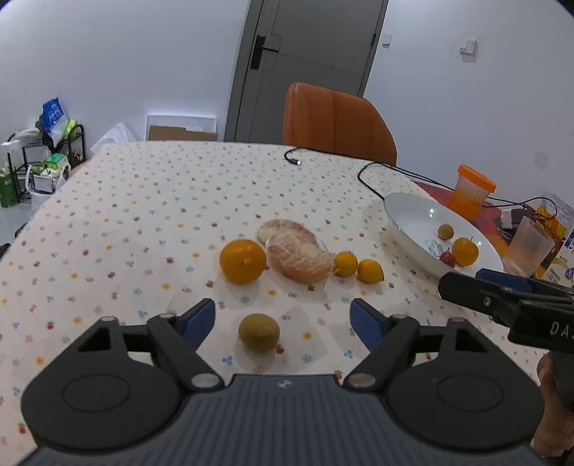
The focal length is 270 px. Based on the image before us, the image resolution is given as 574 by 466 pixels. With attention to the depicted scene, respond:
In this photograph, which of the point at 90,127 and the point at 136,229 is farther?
the point at 90,127

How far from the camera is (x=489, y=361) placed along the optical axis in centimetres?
5.5

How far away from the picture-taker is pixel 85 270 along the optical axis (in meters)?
0.188

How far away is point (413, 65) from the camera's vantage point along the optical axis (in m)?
1.115

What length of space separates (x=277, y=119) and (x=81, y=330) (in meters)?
1.701

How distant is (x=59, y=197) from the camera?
0.257 m

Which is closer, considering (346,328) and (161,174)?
(346,328)

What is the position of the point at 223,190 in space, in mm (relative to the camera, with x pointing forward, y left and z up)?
(353, 83, 68)

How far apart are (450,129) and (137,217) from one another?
4.081 ft

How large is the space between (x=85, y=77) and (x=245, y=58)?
104.8 centimetres

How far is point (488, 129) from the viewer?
76.5 cm

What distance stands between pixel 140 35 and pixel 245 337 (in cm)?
176.6

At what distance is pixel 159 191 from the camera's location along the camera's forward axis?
0.317 m

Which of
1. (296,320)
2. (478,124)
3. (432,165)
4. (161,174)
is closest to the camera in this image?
(296,320)

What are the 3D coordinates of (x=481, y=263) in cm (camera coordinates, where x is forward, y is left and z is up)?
(32.1, -29.5, -3.4)

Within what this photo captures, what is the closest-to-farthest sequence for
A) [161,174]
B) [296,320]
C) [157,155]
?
[296,320], [161,174], [157,155]

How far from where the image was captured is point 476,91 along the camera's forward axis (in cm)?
77.7

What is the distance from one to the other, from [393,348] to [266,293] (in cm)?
15.7

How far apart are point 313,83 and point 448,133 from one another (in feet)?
3.054

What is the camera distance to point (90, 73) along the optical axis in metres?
1.084

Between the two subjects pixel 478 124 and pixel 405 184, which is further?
pixel 478 124

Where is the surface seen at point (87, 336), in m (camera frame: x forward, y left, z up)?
(0.070, 0.069, -0.034)

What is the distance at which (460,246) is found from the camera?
1.017 feet
